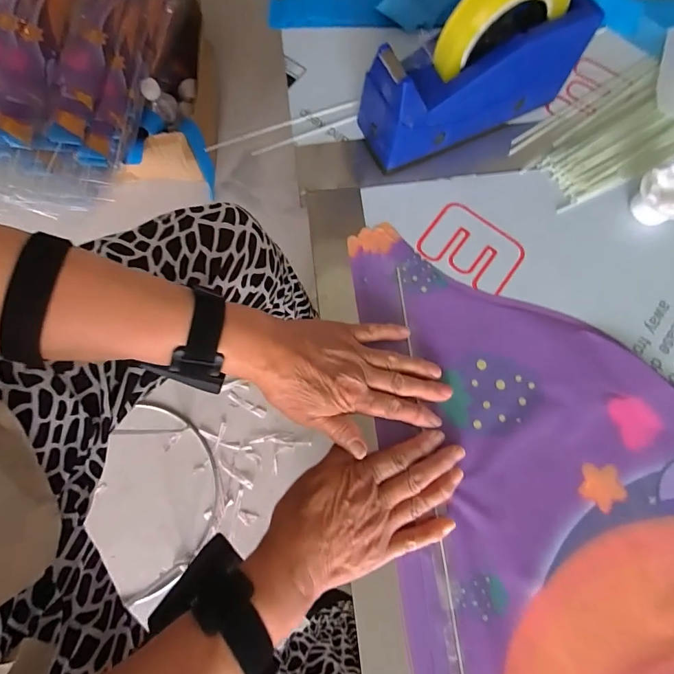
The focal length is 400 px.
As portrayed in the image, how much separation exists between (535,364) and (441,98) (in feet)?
0.829

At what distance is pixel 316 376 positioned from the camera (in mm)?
317

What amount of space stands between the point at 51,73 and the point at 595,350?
2.765 ft

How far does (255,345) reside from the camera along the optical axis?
0.970ft

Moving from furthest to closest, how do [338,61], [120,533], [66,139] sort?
[120,533], [66,139], [338,61]

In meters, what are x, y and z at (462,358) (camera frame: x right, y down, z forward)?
(0.115, 0.019, 0.372)

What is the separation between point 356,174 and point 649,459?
0.371m

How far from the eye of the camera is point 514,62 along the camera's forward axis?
0.348m

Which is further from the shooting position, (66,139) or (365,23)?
(66,139)

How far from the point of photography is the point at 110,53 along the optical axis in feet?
2.182

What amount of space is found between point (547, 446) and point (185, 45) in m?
1.005

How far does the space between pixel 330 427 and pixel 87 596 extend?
0.239 meters

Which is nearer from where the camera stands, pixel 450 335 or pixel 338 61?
pixel 450 335

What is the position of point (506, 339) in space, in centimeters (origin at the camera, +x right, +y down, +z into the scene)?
(15.6, 0.2, 37.6)

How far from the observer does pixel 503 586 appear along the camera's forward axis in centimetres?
33.0

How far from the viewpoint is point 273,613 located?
0.259 metres

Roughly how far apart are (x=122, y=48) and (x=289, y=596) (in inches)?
33.92

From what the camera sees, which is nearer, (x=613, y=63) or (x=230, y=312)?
(x=230, y=312)

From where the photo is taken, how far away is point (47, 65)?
0.608 metres

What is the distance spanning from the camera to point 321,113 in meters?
0.426

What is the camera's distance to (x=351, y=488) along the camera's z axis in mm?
312

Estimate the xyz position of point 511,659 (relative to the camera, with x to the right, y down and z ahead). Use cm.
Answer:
(13.4, 24.8, 32.2)

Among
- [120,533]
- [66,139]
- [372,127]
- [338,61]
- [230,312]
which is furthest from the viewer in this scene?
[120,533]
